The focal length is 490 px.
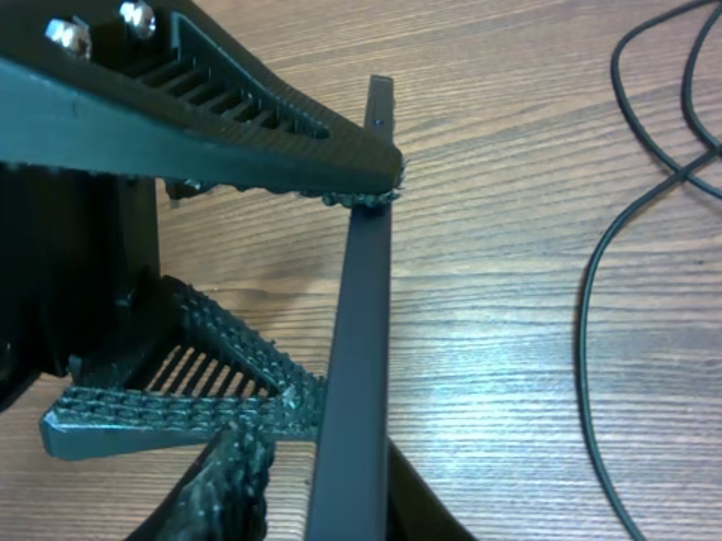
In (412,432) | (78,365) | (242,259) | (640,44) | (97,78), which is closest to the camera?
(97,78)

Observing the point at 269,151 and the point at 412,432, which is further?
the point at 412,432

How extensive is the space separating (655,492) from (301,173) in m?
0.265

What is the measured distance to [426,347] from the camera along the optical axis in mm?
302

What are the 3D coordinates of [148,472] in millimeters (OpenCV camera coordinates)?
(-132, 126, 290)

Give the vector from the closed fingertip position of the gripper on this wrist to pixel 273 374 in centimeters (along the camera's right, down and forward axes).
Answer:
(-1.7, -0.3, 5.2)

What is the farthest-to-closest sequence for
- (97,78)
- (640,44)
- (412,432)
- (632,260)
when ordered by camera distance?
(640,44) > (632,260) > (412,432) > (97,78)

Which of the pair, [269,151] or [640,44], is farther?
[640,44]

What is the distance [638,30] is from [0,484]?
55.2 centimetres

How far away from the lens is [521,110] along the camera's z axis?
0.366m

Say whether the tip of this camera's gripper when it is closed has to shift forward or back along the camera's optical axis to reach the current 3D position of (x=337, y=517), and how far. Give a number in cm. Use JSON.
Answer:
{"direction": "back", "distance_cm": 3.8}

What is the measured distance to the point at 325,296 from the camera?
32.4 centimetres

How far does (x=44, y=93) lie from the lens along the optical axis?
0.069 meters

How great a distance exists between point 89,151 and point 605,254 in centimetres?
30.5

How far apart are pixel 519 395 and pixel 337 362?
0.238 metres

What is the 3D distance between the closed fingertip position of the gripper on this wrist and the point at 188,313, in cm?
8.4

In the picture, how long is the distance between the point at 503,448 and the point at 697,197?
7.77 inches

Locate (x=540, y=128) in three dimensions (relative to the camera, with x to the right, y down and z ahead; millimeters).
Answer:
(126, -100, 357)

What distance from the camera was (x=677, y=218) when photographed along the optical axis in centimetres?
31.6

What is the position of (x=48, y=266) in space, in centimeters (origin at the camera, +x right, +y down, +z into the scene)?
(-7.7, -0.1, 11.3)

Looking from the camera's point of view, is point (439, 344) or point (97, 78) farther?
point (439, 344)

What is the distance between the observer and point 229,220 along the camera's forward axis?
36.2 cm

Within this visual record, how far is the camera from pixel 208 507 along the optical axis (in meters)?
0.061

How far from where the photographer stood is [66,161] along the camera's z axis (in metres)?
0.076

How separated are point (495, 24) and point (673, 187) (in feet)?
0.619

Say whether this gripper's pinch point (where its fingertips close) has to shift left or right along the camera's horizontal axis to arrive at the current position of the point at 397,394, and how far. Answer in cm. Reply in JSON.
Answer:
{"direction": "right", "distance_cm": 3.1}

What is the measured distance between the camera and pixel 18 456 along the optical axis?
30.5cm
